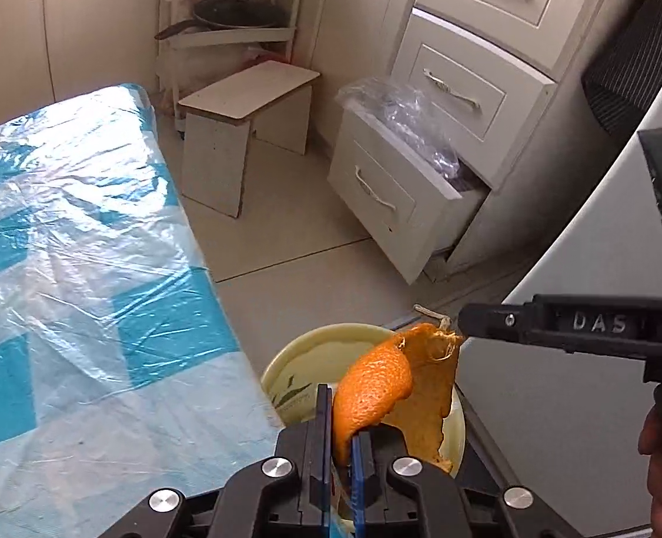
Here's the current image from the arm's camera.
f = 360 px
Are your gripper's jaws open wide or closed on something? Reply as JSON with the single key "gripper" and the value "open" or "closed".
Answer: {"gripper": "closed"}
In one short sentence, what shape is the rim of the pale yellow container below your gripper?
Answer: The container's rim is round.
Please report the distance between the lens and the orange peel at (377, 392). Measure in inches. Leave out the unit.
Answer: 4.0
I'd like to know the distance between the white fridge at (630, 228) and the orange peel at (377, 392). Measure in inches. Leave out the unit.
Answer: 12.9
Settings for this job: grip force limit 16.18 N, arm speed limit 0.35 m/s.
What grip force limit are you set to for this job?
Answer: 16.18 N
Distance, the pale yellow bin at (312, 357) to the table at (60, 274)? Measure in inches. Leave out the unit.
Answer: 11.3
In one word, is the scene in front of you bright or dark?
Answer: Bright
